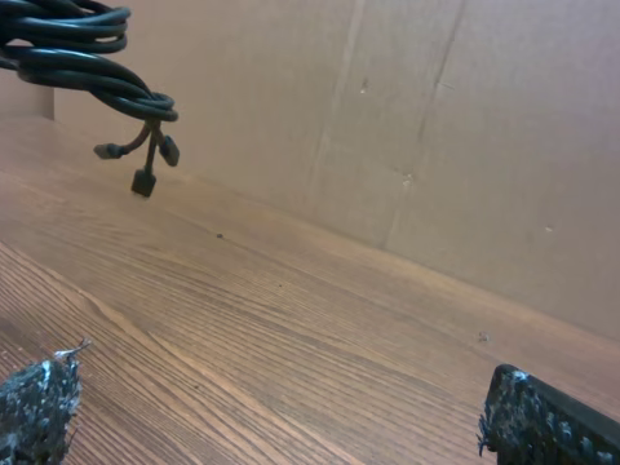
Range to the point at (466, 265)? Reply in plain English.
Depth: 612 mm.
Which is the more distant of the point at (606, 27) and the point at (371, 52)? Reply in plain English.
My answer is the point at (371, 52).
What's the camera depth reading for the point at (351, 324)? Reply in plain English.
Looks like 456 mm.
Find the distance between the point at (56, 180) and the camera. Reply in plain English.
Estimated at 640 mm.
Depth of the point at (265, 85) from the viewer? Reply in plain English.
The depth is 683 mm.
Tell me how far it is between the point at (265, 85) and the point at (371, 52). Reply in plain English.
It's about 182 mm.
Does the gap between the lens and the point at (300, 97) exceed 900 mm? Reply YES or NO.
NO
